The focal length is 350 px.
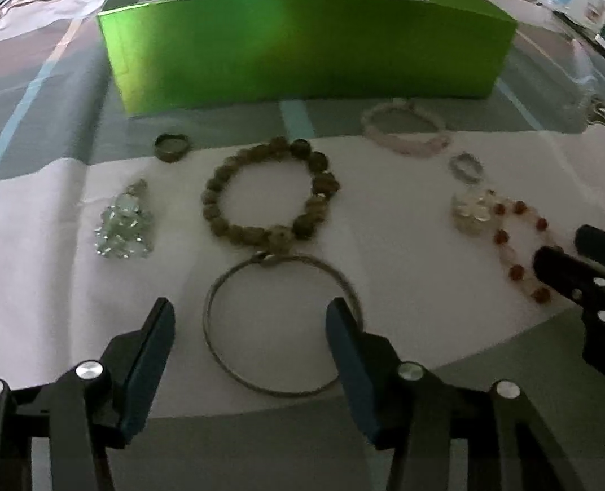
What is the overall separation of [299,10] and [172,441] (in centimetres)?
20.4

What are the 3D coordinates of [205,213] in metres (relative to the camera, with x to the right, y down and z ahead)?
(-0.043, -0.014, 0.149)

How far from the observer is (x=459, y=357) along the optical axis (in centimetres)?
13.1

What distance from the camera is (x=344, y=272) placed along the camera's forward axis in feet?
0.482

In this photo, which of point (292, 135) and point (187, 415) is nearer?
point (187, 415)

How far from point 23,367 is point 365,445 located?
138mm

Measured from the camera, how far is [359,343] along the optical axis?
0.096 meters

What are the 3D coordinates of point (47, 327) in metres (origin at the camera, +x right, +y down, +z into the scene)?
(-0.105, 0.037, 0.114)

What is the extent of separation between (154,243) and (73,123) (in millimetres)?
114

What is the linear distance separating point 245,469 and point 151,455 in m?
0.033

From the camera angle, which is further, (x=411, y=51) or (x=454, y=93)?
(x=454, y=93)

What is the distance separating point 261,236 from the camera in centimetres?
14.6

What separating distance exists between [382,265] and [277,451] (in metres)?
0.088

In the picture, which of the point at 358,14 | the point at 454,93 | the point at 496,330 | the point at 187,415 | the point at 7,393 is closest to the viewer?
the point at 7,393

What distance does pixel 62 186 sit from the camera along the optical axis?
0.488 ft

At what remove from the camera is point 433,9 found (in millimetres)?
163

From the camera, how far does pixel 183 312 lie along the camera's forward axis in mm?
129

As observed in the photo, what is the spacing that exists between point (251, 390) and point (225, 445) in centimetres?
2.3

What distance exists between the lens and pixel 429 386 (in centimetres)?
7.6

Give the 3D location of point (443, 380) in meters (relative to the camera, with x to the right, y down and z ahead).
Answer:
(0.059, 0.055, 0.125)

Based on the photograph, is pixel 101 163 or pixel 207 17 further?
pixel 101 163

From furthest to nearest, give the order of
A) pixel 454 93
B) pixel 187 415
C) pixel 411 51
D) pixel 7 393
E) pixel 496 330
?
1. pixel 454 93
2. pixel 411 51
3. pixel 496 330
4. pixel 187 415
5. pixel 7 393

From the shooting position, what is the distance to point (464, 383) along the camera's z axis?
0.125 meters
